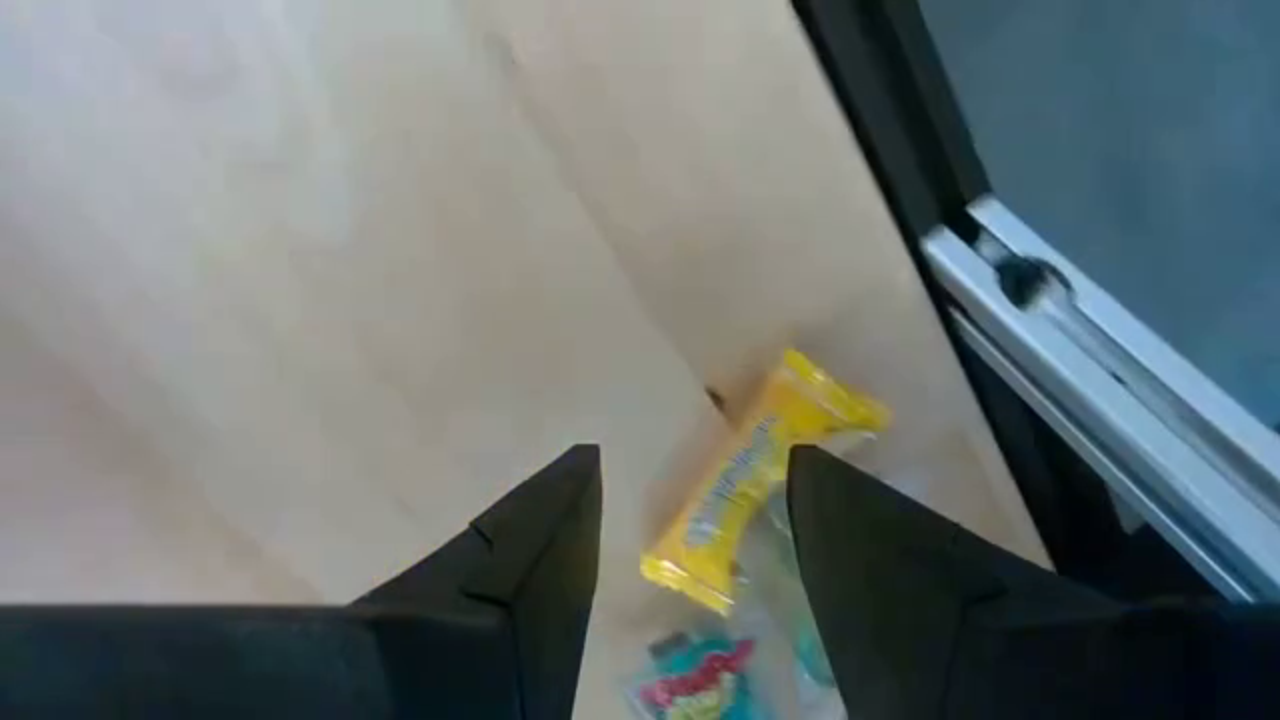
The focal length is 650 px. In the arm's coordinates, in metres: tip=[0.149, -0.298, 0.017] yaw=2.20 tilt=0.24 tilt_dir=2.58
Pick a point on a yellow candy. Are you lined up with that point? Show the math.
Yellow candy: at (751, 487)
Going straight down, the gripper lands at: (660, 419)
Error right in the image ~ 0.019 m
Error up in the image ~ -0.015 m
Image right, in the arm's axes = (cos(yaw), sin(yaw)) = (cos(2.20), sin(2.20)) = (-0.589, 0.808)
Image up, in the arm's axes = (-sin(yaw), cos(yaw)) = (-0.808, -0.589)
Move = error right * image right + error up * image up = 0.019 * (-0.589, 0.808) + (-0.015) * (-0.808, -0.589) = (0.001, 0.024) m
Goal = tip + move = (0.149, -0.298) + (0.001, 0.024) = (0.150, -0.274) m
Distance to move = sqrt(0.001**2 + 0.024**2) = 0.024 m
Lined up (within 0.02 m)? 0.024 >= 0.02, so no
